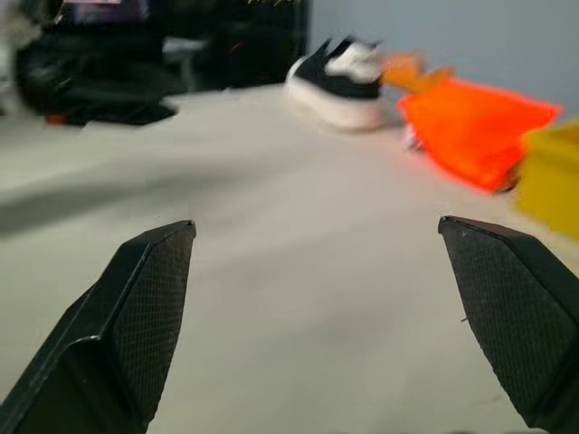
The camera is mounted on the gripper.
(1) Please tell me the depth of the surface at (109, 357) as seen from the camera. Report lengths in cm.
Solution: 5.8 cm
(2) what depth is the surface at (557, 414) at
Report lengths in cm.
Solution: 6.2 cm
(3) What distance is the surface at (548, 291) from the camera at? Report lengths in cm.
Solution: 6.2 cm
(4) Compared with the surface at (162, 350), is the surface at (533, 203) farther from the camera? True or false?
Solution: true
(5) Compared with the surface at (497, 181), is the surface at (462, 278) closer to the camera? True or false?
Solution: true
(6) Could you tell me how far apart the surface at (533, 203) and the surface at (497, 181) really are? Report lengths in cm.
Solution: 6.0 cm
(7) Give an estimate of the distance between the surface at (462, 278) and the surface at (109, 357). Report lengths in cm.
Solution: 8.0 cm
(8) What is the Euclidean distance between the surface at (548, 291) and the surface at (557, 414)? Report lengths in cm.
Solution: 2.1 cm
